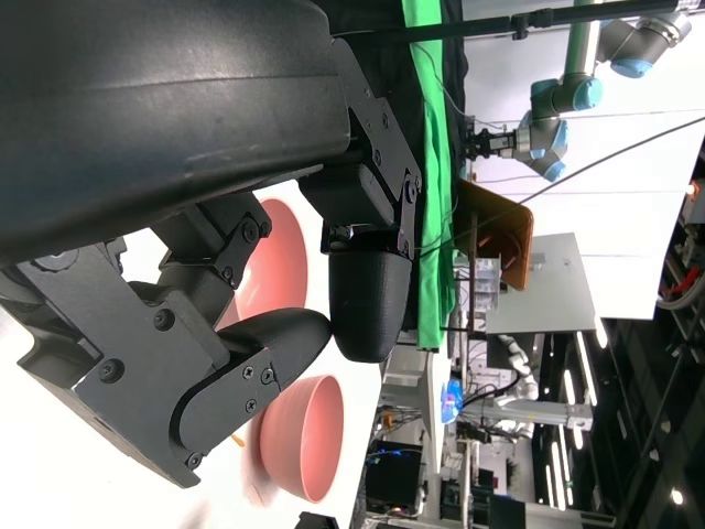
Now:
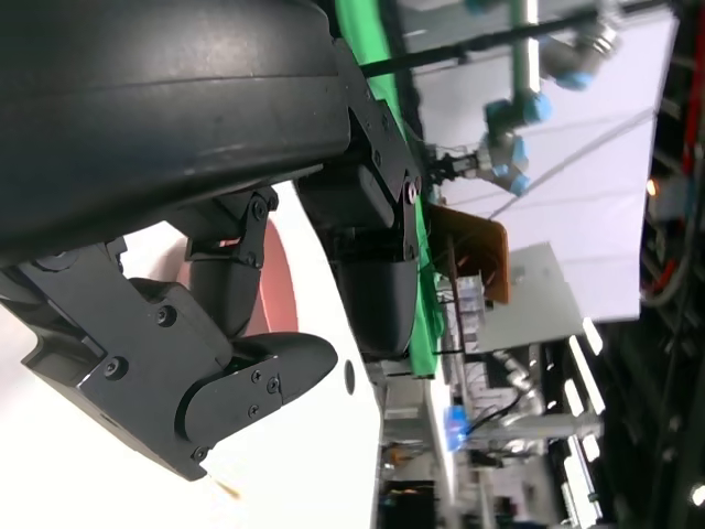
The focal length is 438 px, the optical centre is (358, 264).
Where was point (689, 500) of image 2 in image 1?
[668, 499]
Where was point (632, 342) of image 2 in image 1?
[640, 341]
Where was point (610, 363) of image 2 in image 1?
[614, 357]
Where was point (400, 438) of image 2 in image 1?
[395, 402]
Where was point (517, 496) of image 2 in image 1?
[499, 471]
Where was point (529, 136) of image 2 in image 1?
[574, 121]
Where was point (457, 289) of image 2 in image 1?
[475, 269]
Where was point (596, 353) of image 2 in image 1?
[602, 346]
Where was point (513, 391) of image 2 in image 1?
[512, 373]
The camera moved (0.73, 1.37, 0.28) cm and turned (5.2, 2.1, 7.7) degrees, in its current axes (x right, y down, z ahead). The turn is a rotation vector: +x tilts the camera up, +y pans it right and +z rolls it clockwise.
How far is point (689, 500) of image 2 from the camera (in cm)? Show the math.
Same point in image 1: (668, 499)
Lens distortion: small
Without the rotation = (668, 499) rotated by (-5.2, -2.1, -7.7) degrees = (691, 501)
Parallax in x = 691 - 689 = 2 px, too small to triangulate
Depth by eye ≈ 420.6 cm
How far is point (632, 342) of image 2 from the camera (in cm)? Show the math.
Same point in image 1: (640, 341)
Lens distortion: small
Without the rotation = (640, 341) rotated by (-5.2, -2.1, -7.7) degrees = (632, 343)
Parallax in y = 343 - 342 = 1 px, too small to triangulate
Depth by eye ≈ 493.4 cm
